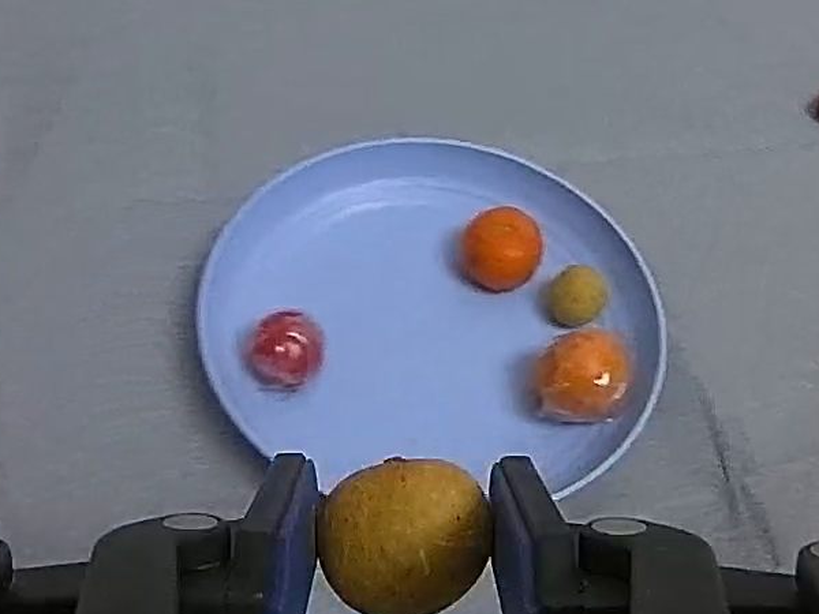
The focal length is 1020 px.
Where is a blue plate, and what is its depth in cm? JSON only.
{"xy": [351, 238], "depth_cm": 47.0}
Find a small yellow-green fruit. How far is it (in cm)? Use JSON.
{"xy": [404, 532], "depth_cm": 13.3}
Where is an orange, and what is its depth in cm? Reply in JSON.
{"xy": [503, 243], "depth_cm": 45.1}
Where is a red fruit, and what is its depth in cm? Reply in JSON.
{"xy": [290, 343], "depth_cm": 40.9}
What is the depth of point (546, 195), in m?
0.479
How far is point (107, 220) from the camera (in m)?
0.477
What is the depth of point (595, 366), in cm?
40.5
